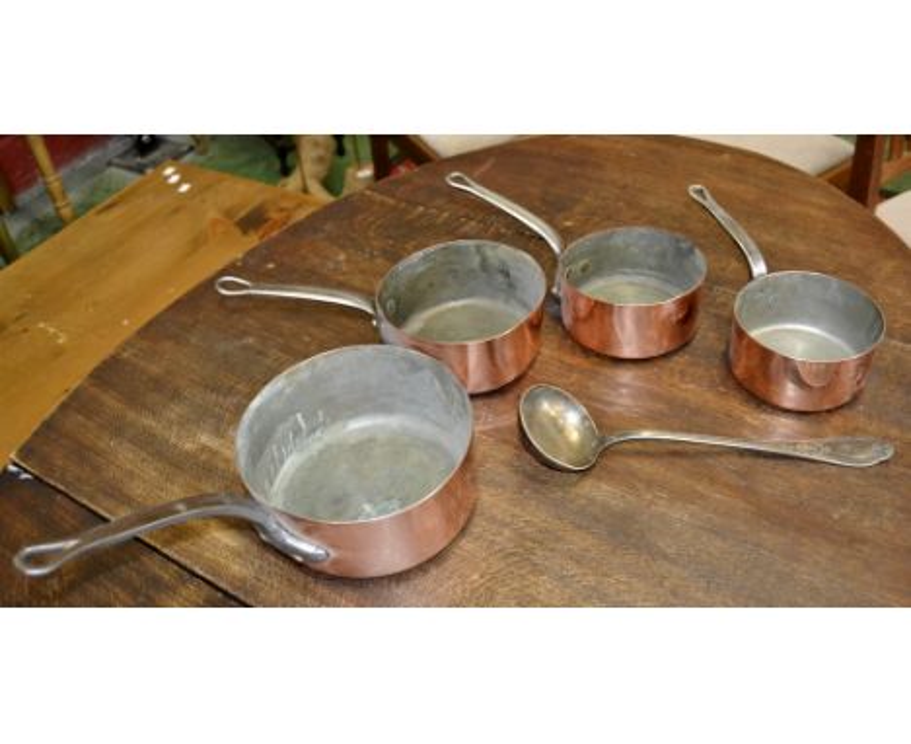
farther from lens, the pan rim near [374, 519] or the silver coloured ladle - The silver coloured ladle.
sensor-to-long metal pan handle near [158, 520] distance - 38.4 inches.
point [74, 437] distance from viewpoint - 46.0 inches.
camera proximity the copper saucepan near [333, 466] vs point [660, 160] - The copper saucepan near [333, 466].
